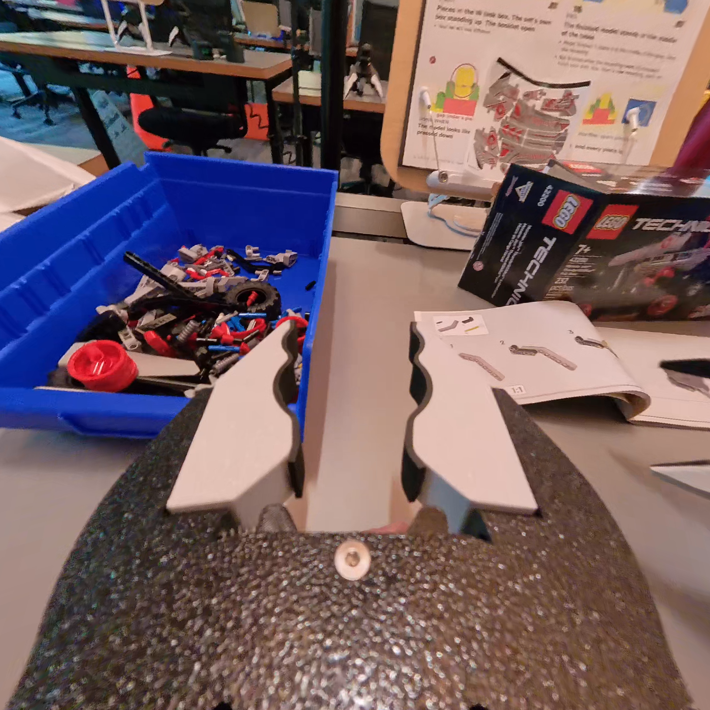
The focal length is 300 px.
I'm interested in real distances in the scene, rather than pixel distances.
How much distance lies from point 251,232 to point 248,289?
120 mm

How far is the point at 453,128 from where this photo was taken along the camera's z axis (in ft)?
1.114

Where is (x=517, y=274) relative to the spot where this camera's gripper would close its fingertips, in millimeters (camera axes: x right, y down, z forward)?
(177, -74, 173)

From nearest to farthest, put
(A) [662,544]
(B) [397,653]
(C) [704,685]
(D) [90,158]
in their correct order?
(B) [397,653], (C) [704,685], (A) [662,544], (D) [90,158]

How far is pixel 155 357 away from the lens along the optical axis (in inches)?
8.81

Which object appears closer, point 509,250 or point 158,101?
point 509,250

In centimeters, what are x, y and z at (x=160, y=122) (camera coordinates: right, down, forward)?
(-107.3, -128.3, 164.2)

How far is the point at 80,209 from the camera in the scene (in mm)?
247

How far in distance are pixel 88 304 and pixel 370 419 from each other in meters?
0.256

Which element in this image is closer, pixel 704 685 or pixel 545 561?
pixel 545 561

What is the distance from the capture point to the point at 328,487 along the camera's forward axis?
0.205 m

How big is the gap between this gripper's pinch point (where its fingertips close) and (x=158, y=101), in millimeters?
2554

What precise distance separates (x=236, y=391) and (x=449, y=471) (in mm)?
65

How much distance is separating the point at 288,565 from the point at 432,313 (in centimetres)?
32.0

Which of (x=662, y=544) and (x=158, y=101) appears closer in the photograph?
(x=662, y=544)

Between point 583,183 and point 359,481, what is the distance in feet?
1.024

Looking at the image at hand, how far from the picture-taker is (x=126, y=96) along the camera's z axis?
3656mm

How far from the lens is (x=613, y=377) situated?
9.51 inches

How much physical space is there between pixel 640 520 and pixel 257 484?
0.275m

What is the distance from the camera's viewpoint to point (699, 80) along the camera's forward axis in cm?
32.1

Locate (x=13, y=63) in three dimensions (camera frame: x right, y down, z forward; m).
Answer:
(-3.554, -3.034, 3.103)

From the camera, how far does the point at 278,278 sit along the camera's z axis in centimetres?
35.9

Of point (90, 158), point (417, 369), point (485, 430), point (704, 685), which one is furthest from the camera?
point (90, 158)

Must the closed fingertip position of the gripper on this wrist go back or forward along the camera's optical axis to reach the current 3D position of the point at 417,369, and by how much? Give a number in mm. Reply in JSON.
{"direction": "back", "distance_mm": 49}

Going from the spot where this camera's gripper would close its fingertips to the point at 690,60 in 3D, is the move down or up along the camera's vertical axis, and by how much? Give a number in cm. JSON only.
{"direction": "up", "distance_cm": 29.7}

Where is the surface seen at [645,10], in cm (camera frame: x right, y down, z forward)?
(29.5, -35.1, 30.3)

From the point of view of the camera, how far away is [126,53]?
3.928ft
